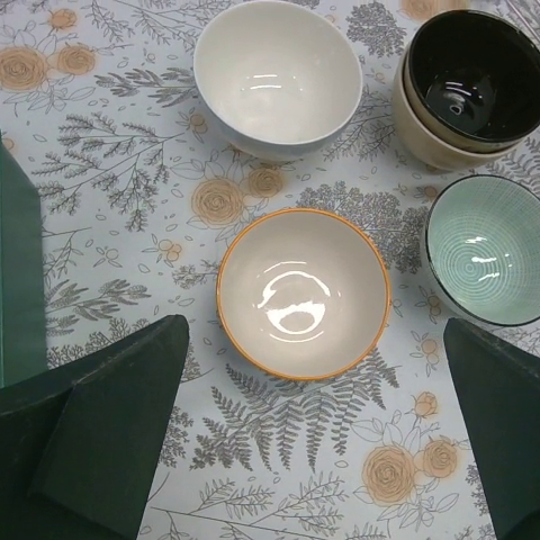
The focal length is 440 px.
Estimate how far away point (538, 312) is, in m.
0.31
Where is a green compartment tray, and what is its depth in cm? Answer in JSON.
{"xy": [7, 320], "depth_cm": 21.7}
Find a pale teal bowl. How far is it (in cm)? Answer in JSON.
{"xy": [494, 248], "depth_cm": 35.9}
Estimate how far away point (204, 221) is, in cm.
33.2
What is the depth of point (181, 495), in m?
0.28
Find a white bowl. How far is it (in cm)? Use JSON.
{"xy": [304, 291], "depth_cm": 33.3}
